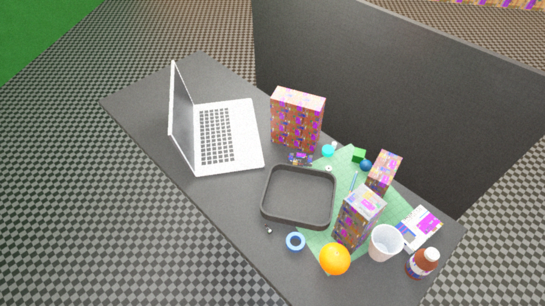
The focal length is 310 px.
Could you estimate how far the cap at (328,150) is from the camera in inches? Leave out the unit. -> 41.2
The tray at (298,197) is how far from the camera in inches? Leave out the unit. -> 37.6
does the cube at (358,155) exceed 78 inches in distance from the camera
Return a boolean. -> false
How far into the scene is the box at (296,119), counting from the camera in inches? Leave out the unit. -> 38.0
